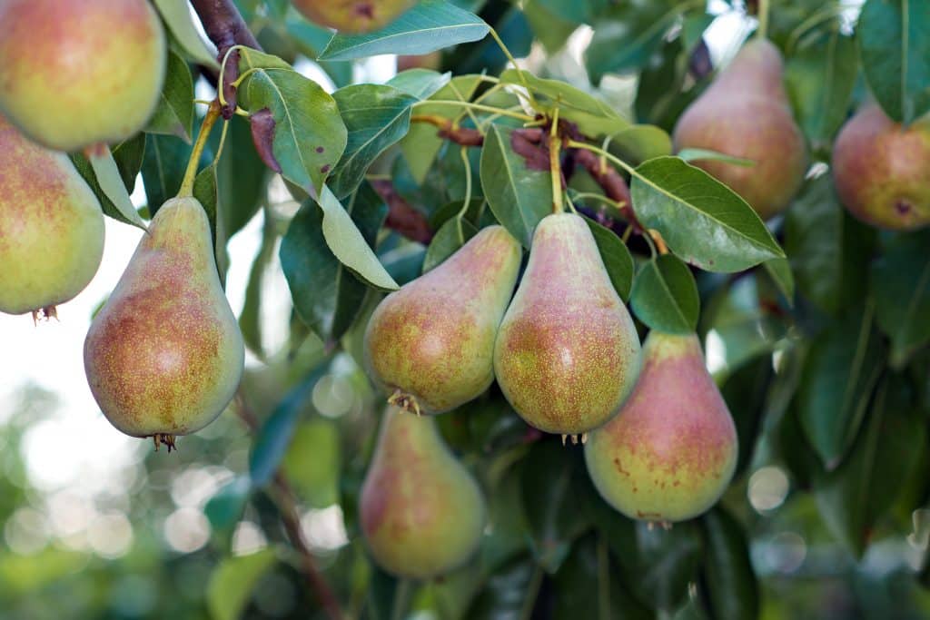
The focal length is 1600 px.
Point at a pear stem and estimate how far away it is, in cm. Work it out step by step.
Position in the image: (199, 150)
Opposite edges: (182, 197), (217, 100)
Size in the image = √((217 − 182)² + (197 − 100)²) = 103 px
Actual size ≈ 4.3 cm
Depth = focal length × actual size ÷ size in the image = 1600 × 4.3 ÷ 103 = 66.8 cm
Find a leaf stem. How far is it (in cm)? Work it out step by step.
Position in the image: (477, 107)
Opposite edges: (414, 103), (535, 119)
Size in the image = √((535 − 414)² + (119 − 103)²) = 122 px
Actual size ≈ 5.5 cm
Depth = focal length × actual size ÷ size in the image = 1600 × 5.5 ÷ 122 = 72.1 cm
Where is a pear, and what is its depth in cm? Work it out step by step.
Position in the image: (165, 334)
Opposite edges: (156, 447), (184, 198)
Size in the image = √((184 − 156)² + (447 − 198)²) = 251 px
Actual size ≈ 9.8 cm
Depth = focal length × actual size ÷ size in the image = 1600 × 9.8 ÷ 251 = 62.5 cm
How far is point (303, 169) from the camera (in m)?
0.642
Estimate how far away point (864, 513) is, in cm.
99.7
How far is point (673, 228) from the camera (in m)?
0.720
